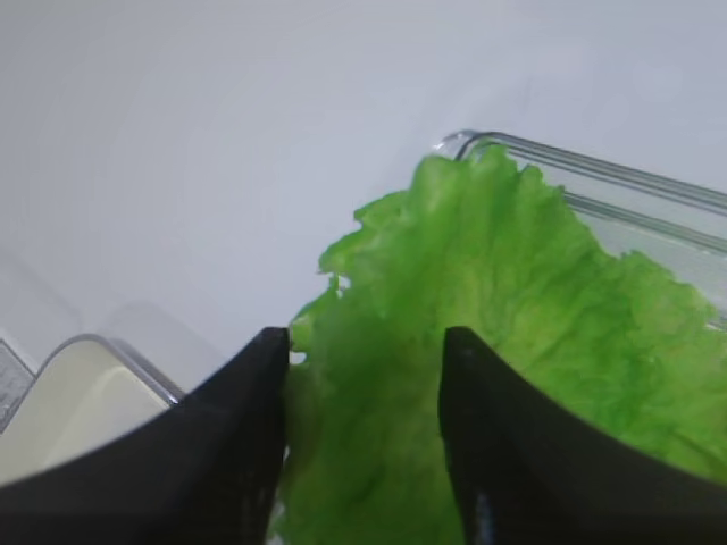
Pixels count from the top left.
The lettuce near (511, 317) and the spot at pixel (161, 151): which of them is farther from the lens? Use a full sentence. Between the lettuce near (511, 317) and the spot at pixel (161, 151), the object deeper in the scene is the spot at pixel (161, 151).
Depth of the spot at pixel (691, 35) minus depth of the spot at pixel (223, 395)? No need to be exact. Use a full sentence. The camera's distance to the spot at pixel (691, 35) is greater than its distance to the spot at pixel (223, 395) by 133 mm.
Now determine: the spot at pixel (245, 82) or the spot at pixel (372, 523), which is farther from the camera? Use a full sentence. Comparing how far the spot at pixel (245, 82) and the spot at pixel (372, 523) are from the camera, the farther is the spot at pixel (245, 82).
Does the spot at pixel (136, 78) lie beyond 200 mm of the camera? Yes
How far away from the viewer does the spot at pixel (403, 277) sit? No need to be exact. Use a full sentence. The camera sees the spot at pixel (403, 277) at a depth of 126 mm.
